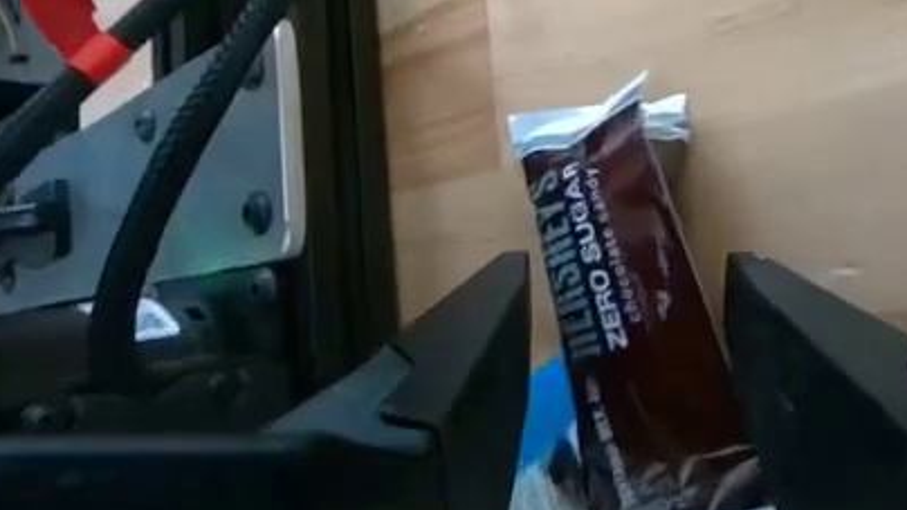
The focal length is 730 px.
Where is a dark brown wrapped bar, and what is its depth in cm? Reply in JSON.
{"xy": [614, 286], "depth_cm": 11.0}
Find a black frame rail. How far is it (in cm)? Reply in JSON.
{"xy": [326, 84], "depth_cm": 15.3}
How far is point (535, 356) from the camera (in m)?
0.13
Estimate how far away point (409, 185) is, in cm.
15.8
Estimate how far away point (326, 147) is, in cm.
15.1
